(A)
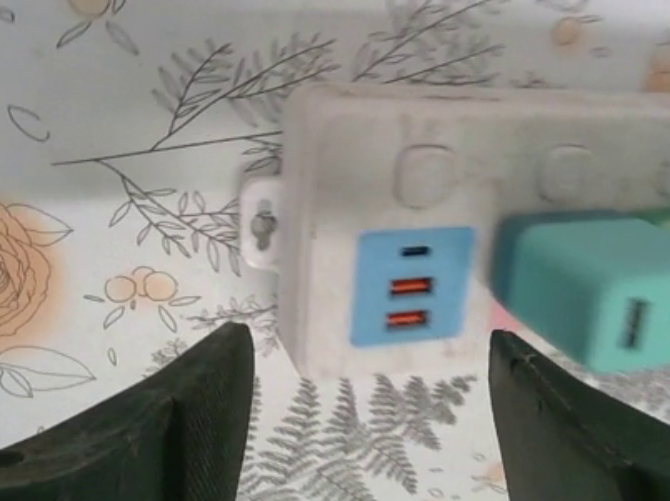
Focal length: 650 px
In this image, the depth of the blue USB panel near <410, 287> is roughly 17.7 cm.
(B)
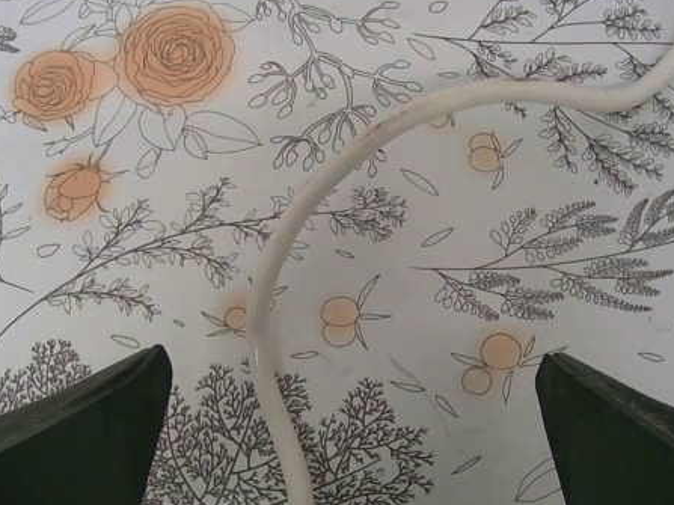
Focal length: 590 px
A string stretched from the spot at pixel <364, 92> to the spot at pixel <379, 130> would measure 1.5 cm.
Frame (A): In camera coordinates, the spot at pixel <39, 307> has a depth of 18.0 cm.
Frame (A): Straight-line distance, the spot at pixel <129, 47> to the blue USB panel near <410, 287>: 9.4 cm.
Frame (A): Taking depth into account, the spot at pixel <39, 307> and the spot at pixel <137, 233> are 3.3 cm apart.
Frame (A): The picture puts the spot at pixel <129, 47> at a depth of 16.2 cm.
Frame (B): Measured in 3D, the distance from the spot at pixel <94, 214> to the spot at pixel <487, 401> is 13.2 cm.
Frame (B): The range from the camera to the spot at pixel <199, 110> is 19.7 cm.
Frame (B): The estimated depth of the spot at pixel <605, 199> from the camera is 18.0 cm.
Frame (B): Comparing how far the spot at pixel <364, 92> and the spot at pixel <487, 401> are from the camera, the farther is the spot at pixel <364, 92>.
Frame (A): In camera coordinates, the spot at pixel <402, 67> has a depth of 18.3 cm.
